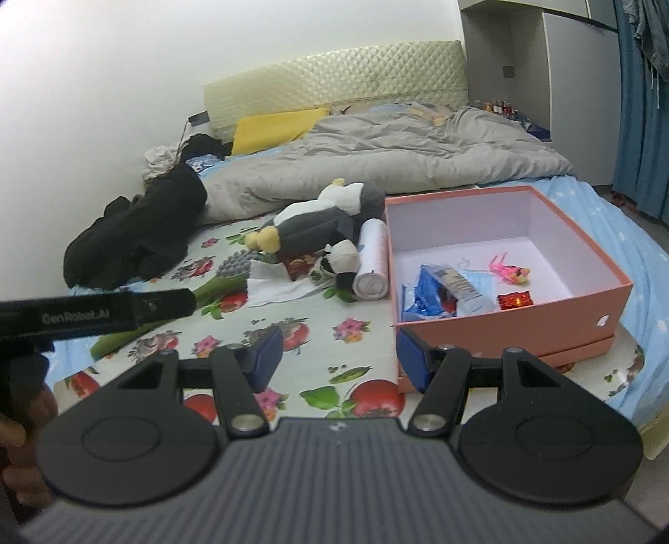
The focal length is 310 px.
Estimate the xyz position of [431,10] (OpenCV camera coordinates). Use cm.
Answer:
(62.7, -169.5, 154.8)

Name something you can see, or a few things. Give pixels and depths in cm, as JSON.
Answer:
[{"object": "green long-handled plush brush", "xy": [217, 280], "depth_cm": 59.6}, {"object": "grey-and-white penguin plush", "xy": [318, 223], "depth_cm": 58.2}, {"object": "pink toy", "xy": [511, 271], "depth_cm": 46.8}, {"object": "red packet", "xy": [515, 300], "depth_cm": 41.3}, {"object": "white roll", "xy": [372, 262], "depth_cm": 52.0}, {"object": "face mask", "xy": [485, 282], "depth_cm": 48.9}]

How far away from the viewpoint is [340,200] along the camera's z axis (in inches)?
25.57

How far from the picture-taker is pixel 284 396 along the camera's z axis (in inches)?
14.98

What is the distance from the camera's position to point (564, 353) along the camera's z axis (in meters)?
0.299

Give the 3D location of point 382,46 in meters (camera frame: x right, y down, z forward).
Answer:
(0.281, -1.381, 1.670)

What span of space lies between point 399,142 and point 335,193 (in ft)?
1.587

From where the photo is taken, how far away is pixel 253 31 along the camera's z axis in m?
1.675

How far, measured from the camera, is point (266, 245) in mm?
559

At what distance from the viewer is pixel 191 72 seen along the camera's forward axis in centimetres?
180.5

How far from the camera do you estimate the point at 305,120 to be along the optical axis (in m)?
1.814

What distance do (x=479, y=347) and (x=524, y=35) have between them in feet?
7.060

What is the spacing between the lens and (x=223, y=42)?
67.16 inches

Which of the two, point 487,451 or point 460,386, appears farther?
point 460,386

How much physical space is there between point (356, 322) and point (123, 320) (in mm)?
388

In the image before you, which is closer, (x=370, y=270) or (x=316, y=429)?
(x=316, y=429)

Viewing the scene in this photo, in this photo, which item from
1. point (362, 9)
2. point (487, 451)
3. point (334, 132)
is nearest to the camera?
point (487, 451)

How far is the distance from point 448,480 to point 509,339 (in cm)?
30.8
